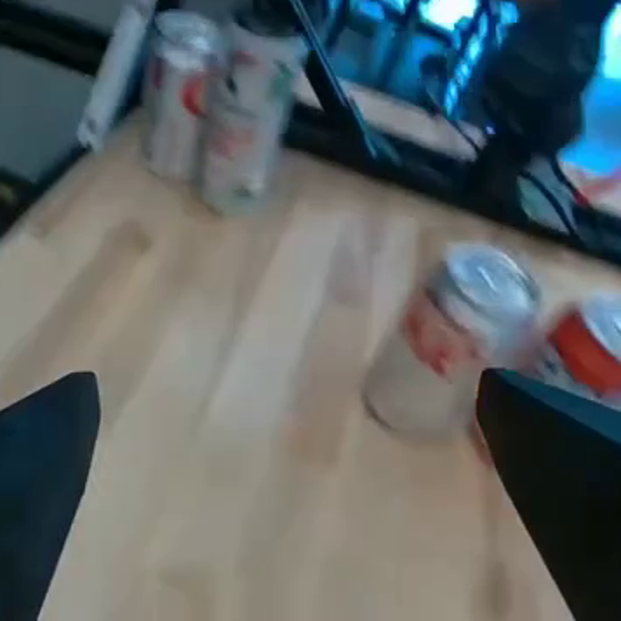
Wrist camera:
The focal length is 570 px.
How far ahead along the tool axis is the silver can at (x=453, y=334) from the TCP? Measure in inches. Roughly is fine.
That'd be 7 in.

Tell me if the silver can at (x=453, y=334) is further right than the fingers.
yes

